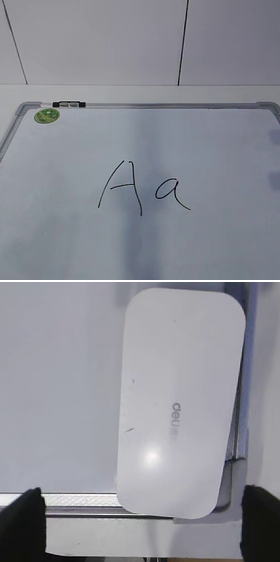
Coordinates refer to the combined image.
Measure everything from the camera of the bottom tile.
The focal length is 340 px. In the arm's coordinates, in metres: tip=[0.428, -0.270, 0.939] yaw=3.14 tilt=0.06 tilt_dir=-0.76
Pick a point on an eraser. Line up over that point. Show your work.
Eraser: pixel (178, 404)
Where the gripper would land: (145, 427)
Error right in the image ≈ 0.019 m
Error up in the image ≈ 0.013 m
Image right, in the arm's axes = (cos(yaw), sin(yaw)) = (cos(3.14), sin(3.14)) = (-1.000, 0.002)
Image up, in the arm's axes = (-sin(yaw), cos(yaw)) = (-0.002, -1.000)
Move = error right × image right + error up × image up = 0.019 × (-1.000, 0.002) + 0.013 × (-0.002, -1.000) = (-0.019, -0.013) m
New position = tip + move = (0.428, -0.270) + (-0.019, -0.013) = (0.409, -0.283) m
Length of the move = √((-0.019)² + (-0.013)²) = 0.023 m
Lined up before the move (within 0.02 m)? 0.023 ≥ 0.02, so no
